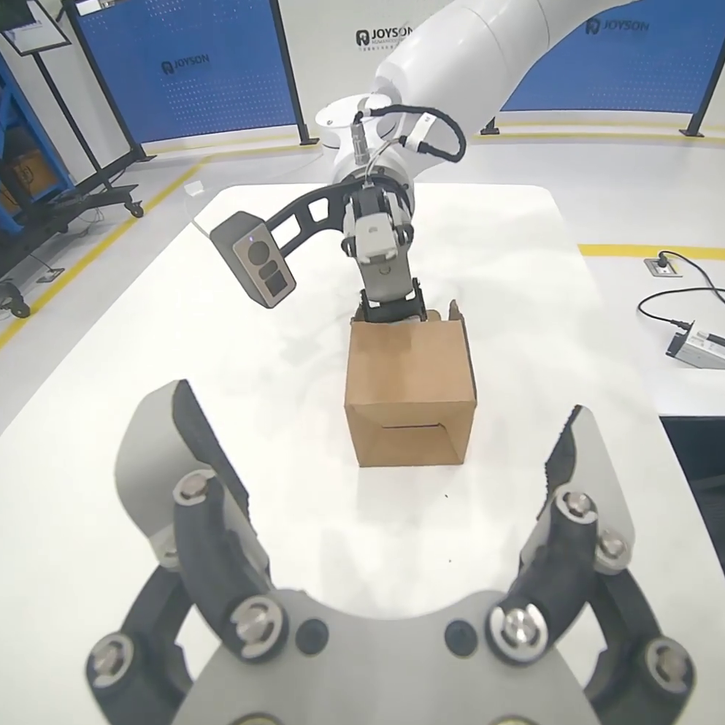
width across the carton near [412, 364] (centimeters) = 8.1
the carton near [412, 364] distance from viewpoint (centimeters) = 22.9
